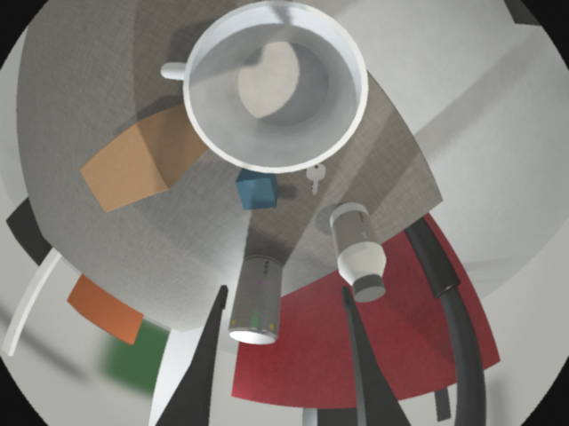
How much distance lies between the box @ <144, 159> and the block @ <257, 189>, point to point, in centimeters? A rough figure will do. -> 10 centimeters.
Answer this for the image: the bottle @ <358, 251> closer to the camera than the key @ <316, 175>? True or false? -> True.
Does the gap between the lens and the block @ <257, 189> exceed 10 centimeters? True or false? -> True.
